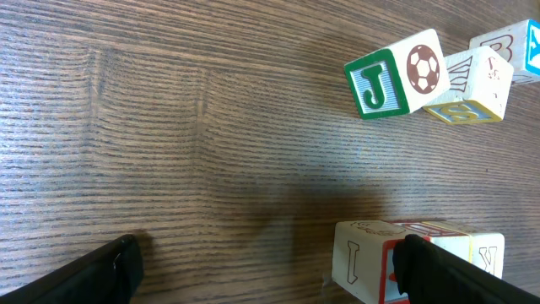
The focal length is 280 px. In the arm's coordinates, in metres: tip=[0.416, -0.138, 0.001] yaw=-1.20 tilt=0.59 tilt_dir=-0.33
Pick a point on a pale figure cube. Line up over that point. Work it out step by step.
Pale figure cube: pixel (398, 76)
Spot straight below the gripper: (247, 230)
Gap right in the image ≈ 0.054 m
Gap up in the image ≈ 0.065 m
Image right, in the arm's axes = (cos(yaw), sin(yaw)) = (cos(-1.20), sin(-1.20)) = (0.362, -0.932)
Image up, in the arm's axes = (-sin(yaw), cos(yaw)) = (0.932, 0.362)
Move = gap right × image right + gap up × image up = 0.054 × (0.362, -0.932) + 0.065 × (0.932, 0.362) = (0.080, -0.027) m
New position = tip + move = (0.416, -0.138) + (0.080, -0.027) = (0.496, -0.165) m
Distance to move = √(0.080² + (-0.027)²) = 0.084 m
Lined up before moving (within 0.02 m)? 0.084 ≥ 0.02, so no
